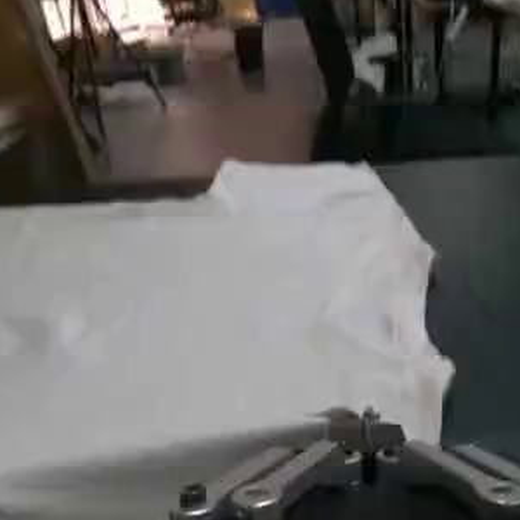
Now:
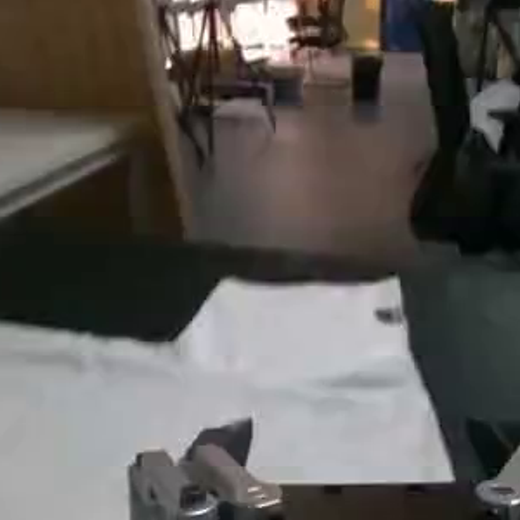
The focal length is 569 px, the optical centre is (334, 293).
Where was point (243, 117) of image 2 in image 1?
[131, 100]
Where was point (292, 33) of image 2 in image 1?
[166, 10]
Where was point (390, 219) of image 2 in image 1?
hidden
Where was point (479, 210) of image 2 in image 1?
[372, 148]
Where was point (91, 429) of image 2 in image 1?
[65, 314]
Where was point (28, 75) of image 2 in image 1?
out of view
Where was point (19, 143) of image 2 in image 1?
out of view
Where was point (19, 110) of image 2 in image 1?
out of view
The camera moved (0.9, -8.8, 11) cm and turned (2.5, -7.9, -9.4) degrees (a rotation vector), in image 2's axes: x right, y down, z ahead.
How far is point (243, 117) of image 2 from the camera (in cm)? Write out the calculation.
In image 1: (131, 100)
Lens distortion: small
With the camera's turn undone = (131, 100) rotated by (-2.5, 7.9, 9.4) degrees = (248, 111)
Disparity in y = 111 - 117 = -6 px, too small to triangulate
Depth ≈ 466.2 cm
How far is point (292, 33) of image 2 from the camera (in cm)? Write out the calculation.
In image 1: (166, 10)
Lens distortion: small
With the camera's turn undone = (166, 10) rotated by (-2.5, 7.9, 9.4) degrees = (294, 31)
Disparity in x = 294 - 292 = 2 px, too small to triangulate
Depth ≈ 545.4 cm
